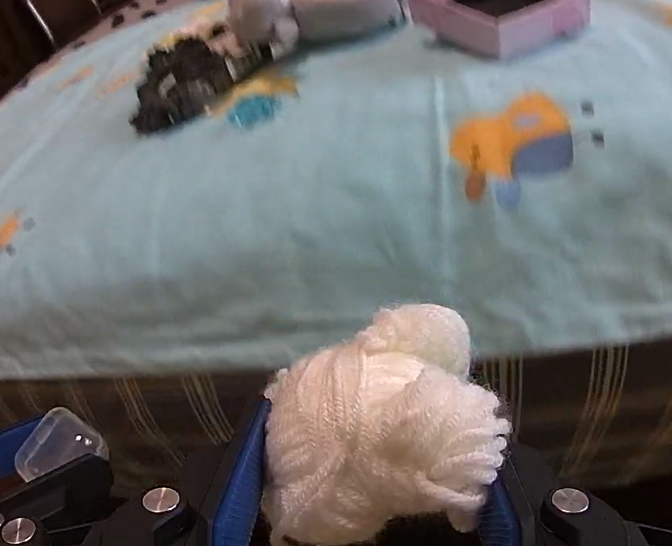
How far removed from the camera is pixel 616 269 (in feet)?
0.490

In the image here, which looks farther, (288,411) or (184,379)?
(184,379)

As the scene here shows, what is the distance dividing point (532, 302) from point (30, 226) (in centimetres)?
26.1

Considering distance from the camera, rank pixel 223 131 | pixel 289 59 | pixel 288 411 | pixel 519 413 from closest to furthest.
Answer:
pixel 288 411
pixel 519 413
pixel 223 131
pixel 289 59

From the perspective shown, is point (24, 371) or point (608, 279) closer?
point (608, 279)

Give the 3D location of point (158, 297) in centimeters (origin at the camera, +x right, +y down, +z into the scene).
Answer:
(-7.3, 1.0, 19.3)

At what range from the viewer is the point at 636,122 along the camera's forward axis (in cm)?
15.9

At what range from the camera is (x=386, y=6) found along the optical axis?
28.6cm

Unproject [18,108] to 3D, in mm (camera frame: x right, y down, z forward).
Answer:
(-396, -205, 498)

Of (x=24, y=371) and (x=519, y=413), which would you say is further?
(x=24, y=371)

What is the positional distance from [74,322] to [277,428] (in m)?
0.149

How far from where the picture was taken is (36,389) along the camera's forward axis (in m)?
0.223

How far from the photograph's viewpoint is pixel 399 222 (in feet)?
0.559

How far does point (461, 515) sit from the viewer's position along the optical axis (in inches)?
3.30

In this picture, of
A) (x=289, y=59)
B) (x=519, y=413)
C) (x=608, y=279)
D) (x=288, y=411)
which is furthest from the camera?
(x=289, y=59)

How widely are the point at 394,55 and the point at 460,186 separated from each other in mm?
130

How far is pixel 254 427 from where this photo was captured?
0.346ft

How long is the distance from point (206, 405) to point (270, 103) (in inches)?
6.22

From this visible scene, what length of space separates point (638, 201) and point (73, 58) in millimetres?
736

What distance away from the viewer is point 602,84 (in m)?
0.181

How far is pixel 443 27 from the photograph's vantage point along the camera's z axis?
23.9cm

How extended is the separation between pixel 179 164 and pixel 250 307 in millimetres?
96

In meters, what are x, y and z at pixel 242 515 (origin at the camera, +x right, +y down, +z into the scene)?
(-0.018, 0.046, 0.086)
